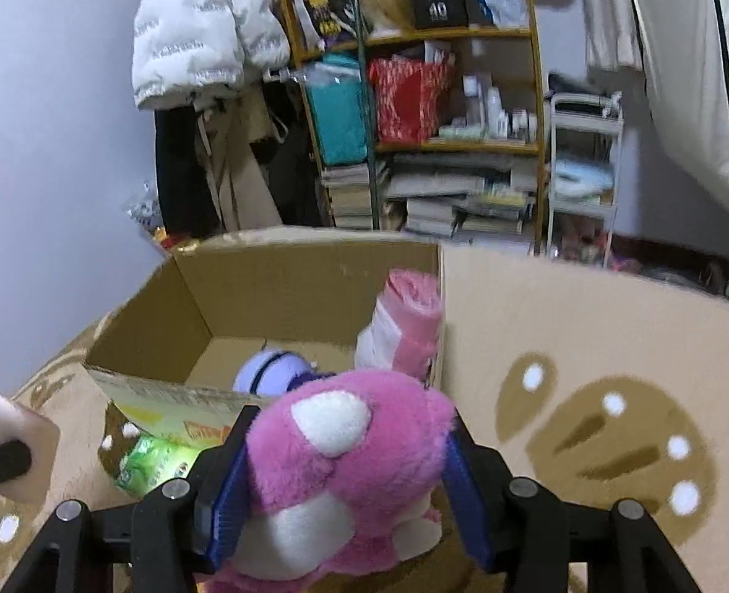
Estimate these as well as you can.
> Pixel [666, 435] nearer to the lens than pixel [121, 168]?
yes
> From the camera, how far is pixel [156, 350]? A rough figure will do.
0.30 metres
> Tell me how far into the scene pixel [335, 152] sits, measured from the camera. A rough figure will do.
1.08 metres
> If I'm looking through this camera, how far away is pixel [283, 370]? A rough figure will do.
0.27 metres
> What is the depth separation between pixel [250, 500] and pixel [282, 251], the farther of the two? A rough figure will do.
0.21 metres
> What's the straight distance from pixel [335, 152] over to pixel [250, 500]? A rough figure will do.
1.11 metres
